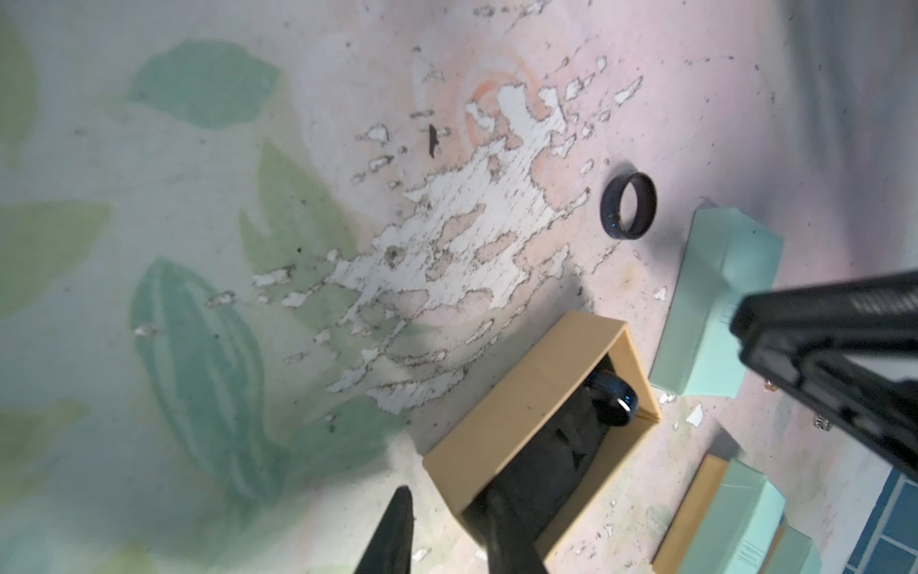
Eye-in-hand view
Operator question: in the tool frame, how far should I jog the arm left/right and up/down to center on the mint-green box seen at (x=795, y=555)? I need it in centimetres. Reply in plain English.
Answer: Move the gripper 26.8 centimetres right and 18.2 centimetres down.
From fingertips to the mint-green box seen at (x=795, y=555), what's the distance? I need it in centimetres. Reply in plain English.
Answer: I'd put it at 33.3 centimetres.
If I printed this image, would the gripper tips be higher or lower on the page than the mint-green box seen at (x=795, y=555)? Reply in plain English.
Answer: In the image, the gripper tips appear higher than the mint-green box seen at (x=795, y=555).
